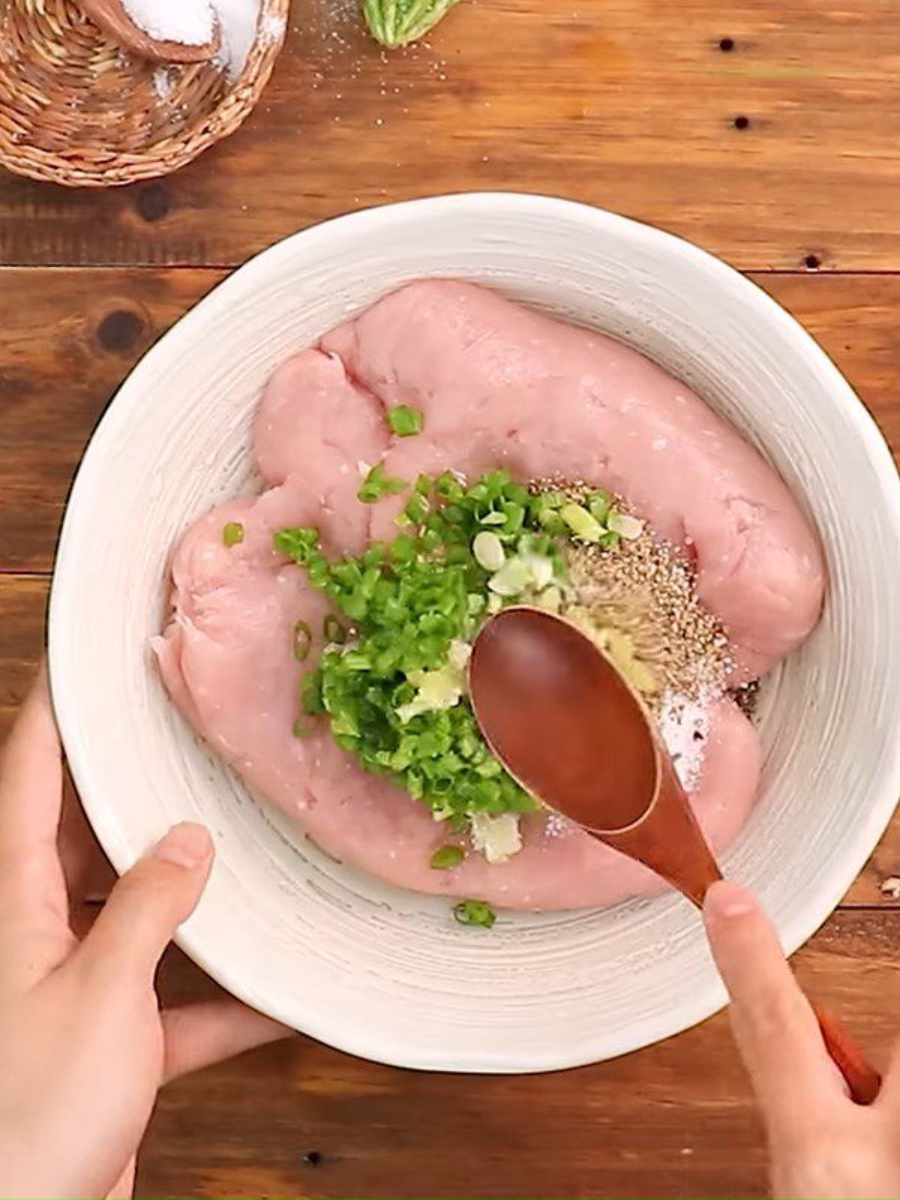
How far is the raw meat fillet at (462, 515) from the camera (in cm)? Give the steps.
Edges: (188, 527), (752, 805)
Real size ≈ 18.1 cm
Apparent size = √((752 − 188)² + (805 − 527)²) = 629 px
Focal length ≈ 2260 px
Depth = focal length × real size / apparent size = 2260 × 18.1 / 629 = 65.0 cm
